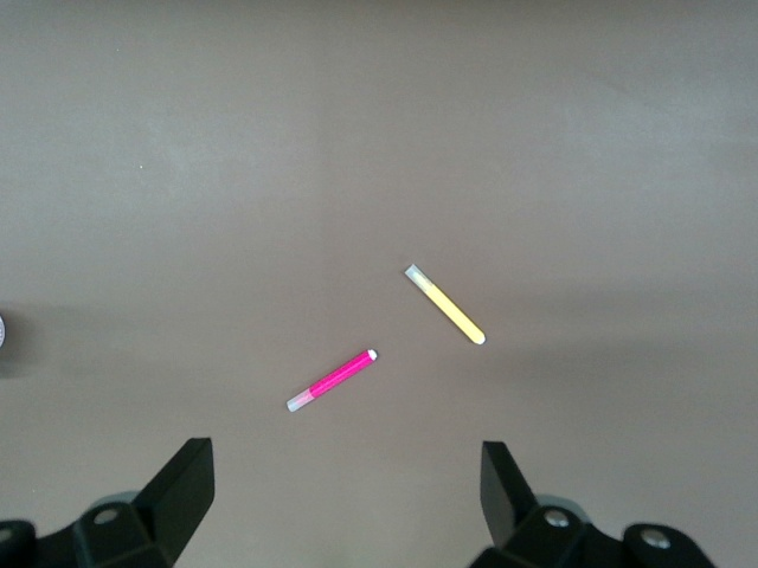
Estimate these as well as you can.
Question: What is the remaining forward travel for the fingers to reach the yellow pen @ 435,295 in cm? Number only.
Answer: 40.7

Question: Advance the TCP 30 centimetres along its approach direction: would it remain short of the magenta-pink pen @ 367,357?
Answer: yes

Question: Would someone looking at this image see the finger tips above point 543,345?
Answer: no

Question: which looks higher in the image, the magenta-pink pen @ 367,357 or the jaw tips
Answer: the magenta-pink pen @ 367,357

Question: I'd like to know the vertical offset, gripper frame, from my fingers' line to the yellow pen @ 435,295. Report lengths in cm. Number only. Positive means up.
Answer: +0.1

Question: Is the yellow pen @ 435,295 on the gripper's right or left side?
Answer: right

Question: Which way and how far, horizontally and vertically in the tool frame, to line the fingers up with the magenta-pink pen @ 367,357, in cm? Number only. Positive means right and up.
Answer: [-0.3, -8.1]

